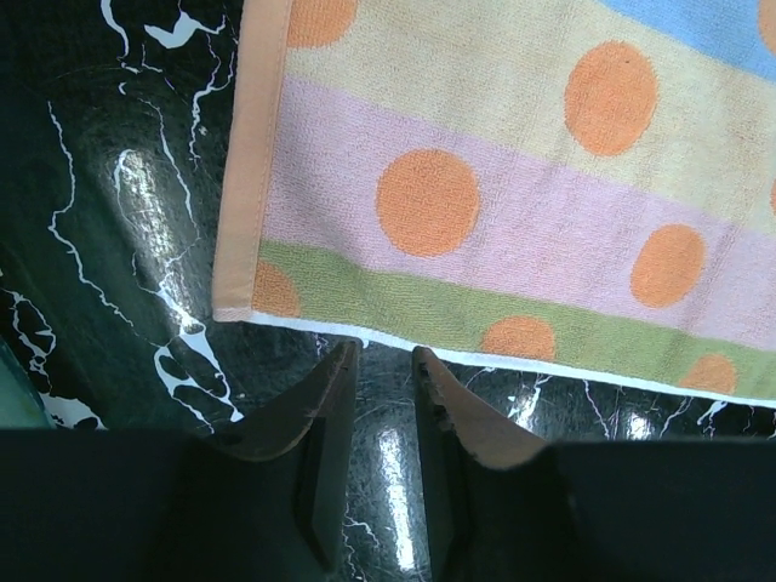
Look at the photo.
Input: How far across, left or right, is the towel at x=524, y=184 from the jaws?
[A] left by 2 in
[B] right by 2 in
Output: [B]
Input: I need the approach-axis distance from the fingertips to the towel.
[A] 2 in
[B] 1 in
[C] 3 in
Output: [C]
